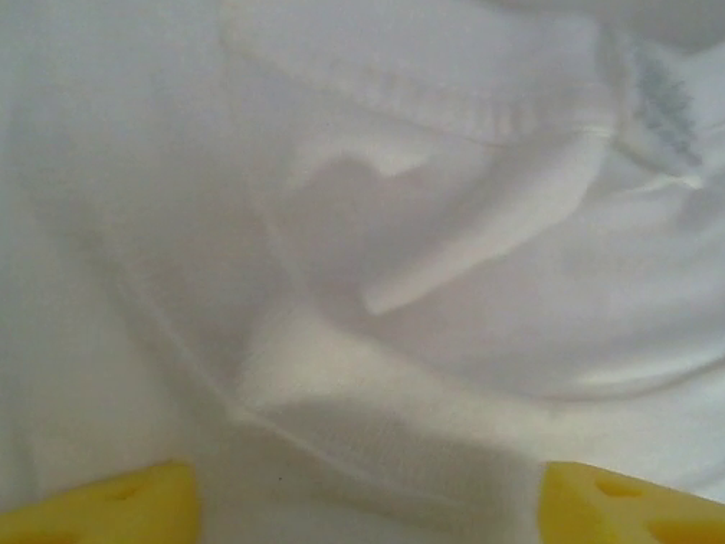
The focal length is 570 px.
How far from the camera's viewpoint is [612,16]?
0.551 ft

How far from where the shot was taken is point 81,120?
0.340 ft

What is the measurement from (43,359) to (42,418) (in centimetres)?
1.0

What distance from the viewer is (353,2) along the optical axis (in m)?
0.126

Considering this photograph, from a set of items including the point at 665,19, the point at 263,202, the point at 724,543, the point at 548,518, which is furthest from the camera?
the point at 665,19

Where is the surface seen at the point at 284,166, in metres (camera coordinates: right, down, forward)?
(-0.016, -0.022, 0.118)

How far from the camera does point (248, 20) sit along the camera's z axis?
11.7 centimetres

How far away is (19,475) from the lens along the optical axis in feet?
0.327

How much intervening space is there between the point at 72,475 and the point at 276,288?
4.9 cm

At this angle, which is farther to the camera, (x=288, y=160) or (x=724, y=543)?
(x=288, y=160)

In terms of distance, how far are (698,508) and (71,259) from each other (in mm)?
106

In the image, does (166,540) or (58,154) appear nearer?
(166,540)

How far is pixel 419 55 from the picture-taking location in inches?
5.18

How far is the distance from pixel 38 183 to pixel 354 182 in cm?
6.1

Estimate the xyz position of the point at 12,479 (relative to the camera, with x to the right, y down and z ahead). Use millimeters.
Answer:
(-63, 37, 99)

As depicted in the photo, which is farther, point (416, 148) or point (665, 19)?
point (665, 19)

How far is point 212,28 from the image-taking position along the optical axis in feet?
0.375

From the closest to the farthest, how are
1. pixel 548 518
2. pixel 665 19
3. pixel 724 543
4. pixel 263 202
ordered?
1. pixel 724 543
2. pixel 548 518
3. pixel 263 202
4. pixel 665 19

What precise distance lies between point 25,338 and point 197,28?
6.8cm

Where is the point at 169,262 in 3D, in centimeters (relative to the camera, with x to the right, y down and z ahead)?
(-3.7, -0.2, 10.7)

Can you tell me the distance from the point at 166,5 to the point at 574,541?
0.118m

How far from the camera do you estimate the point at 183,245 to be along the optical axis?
10.9cm

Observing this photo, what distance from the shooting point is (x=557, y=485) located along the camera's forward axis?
0.086 metres
